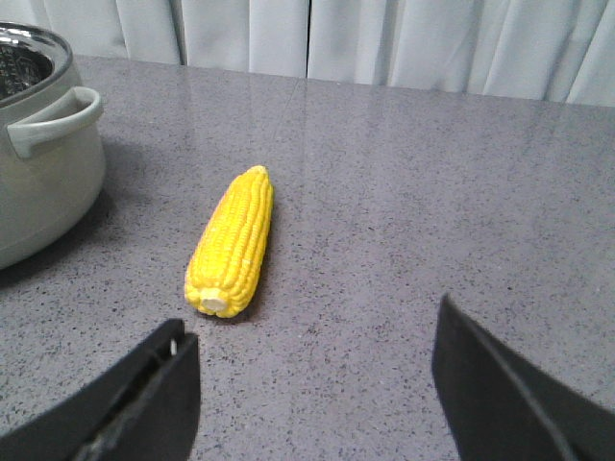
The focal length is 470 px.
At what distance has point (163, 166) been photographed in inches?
20.01

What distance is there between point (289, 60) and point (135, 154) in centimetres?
30.7

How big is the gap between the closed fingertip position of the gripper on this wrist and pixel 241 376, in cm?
20.9

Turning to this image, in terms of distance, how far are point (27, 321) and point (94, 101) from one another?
0.534 ft

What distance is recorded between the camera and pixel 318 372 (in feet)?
1.032

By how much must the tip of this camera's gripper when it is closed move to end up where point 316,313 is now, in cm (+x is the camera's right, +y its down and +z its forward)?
(0.6, 3.9, 23.9)

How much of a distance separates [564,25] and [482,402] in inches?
27.30

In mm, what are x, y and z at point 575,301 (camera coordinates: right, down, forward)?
(215, 65, 380)

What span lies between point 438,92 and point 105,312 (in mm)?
569

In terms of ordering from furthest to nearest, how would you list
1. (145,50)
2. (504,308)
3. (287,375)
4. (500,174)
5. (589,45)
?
(145,50), (589,45), (500,174), (504,308), (287,375)

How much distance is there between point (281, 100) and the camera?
2.183 ft

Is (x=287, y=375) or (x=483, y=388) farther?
(x=287, y=375)

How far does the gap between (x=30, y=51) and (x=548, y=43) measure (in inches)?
24.60

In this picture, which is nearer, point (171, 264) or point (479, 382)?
point (479, 382)

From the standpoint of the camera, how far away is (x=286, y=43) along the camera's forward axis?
27.75 inches

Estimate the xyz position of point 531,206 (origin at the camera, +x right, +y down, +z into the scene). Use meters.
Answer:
(0.231, -0.013, 0.484)

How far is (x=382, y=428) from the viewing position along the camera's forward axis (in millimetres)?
286

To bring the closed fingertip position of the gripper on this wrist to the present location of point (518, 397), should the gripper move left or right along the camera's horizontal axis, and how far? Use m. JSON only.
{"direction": "right", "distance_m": 0.031}

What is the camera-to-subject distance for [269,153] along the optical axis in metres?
0.545

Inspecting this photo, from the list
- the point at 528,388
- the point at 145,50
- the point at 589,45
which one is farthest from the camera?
the point at 145,50

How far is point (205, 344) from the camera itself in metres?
0.328

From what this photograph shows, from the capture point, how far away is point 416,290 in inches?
14.94

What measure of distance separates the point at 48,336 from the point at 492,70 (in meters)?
0.644

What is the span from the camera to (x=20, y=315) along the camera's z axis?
0.340 meters

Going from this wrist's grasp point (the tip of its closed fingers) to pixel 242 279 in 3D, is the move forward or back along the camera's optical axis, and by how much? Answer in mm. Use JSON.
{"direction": "forward", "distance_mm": 210}

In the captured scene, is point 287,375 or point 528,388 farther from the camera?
point 287,375

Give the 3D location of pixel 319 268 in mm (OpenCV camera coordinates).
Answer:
(12, 41, 395)
